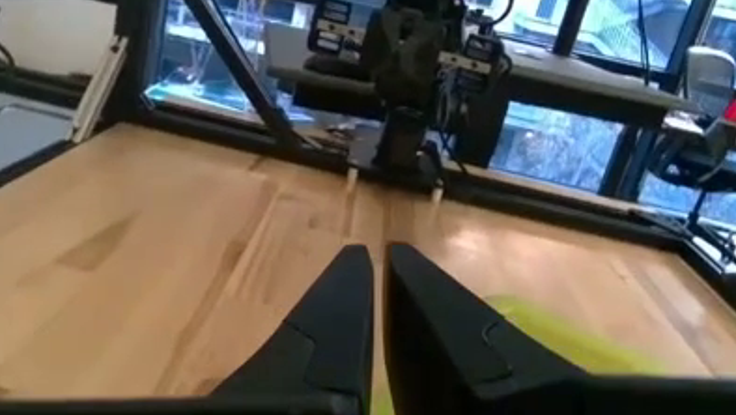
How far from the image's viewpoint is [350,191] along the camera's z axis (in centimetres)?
71.3

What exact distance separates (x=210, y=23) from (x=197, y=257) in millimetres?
350

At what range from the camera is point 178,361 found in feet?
1.23

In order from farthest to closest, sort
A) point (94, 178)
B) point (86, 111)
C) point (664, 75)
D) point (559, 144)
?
point (664, 75)
point (559, 144)
point (86, 111)
point (94, 178)

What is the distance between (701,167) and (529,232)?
92.77 inches

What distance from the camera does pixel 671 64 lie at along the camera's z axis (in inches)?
138.48

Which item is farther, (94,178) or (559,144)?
(559,144)

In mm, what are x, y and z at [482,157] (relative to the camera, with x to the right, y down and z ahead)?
(197, -88, 1088)

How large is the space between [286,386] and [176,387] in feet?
1.05

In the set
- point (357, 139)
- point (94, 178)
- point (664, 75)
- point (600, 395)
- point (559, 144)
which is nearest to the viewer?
point (600, 395)

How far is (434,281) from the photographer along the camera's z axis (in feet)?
0.30

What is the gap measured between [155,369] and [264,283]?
0.439ft

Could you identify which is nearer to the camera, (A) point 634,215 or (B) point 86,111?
(B) point 86,111

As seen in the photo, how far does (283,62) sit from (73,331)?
692 mm

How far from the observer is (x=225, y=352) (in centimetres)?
39.3

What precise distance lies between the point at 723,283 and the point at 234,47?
61.2 cm

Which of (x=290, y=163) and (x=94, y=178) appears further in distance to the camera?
(x=290, y=163)

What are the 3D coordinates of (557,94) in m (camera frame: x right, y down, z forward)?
(0.325, -0.197, 1.081)

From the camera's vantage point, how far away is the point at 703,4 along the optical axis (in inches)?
135.09

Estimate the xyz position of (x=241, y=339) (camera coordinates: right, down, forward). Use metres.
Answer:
(-0.085, 0.088, 0.410)

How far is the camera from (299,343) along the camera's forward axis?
7.0cm

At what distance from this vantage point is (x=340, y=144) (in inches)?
31.29

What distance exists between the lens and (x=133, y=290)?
0.42 meters
